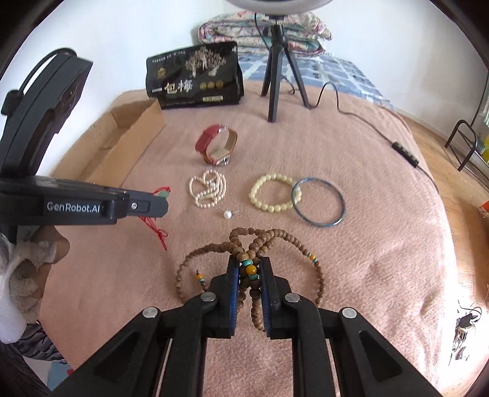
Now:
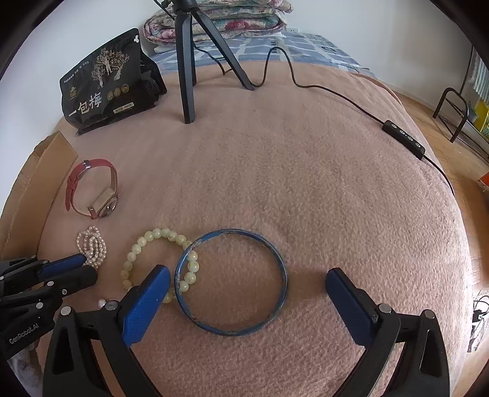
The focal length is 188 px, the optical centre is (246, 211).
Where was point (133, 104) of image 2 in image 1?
[222, 97]
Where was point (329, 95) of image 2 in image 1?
[360, 121]
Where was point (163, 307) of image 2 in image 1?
[280, 213]
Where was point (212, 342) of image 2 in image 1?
[310, 232]
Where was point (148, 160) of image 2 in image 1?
[251, 138]
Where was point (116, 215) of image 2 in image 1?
[232, 165]
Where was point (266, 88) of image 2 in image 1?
[320, 109]
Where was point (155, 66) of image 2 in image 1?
[240, 73]
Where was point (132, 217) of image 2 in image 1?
[250, 167]
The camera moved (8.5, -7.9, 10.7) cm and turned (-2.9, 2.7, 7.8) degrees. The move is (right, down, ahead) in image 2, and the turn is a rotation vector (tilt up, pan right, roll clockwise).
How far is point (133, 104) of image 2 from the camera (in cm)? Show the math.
In image 1: (222, 97)
Lens distortion: too large to triangulate
Depth ≈ 23.5 cm
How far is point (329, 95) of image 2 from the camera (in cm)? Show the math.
In image 1: (360, 121)
Lens distortion: too large to triangulate
Depth ≈ 22.6 cm
